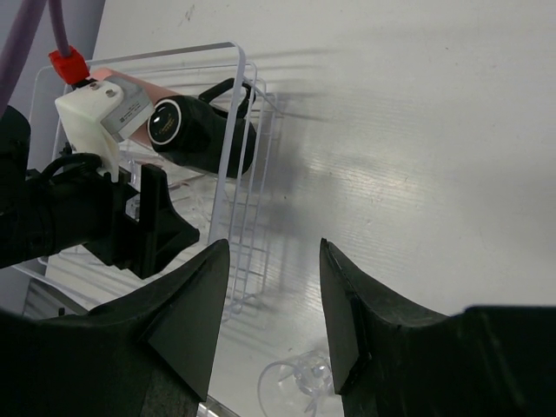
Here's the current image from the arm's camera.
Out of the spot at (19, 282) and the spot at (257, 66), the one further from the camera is the spot at (19, 282).
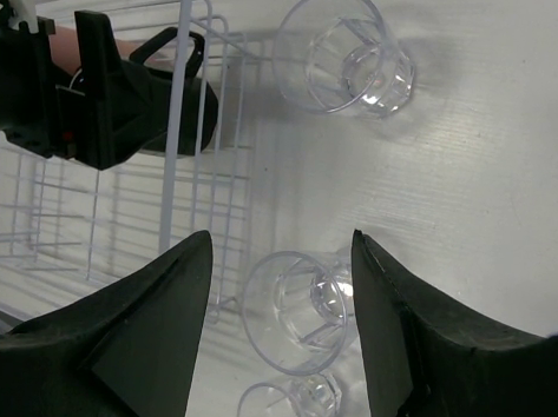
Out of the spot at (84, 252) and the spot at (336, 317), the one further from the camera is the spot at (84, 252).
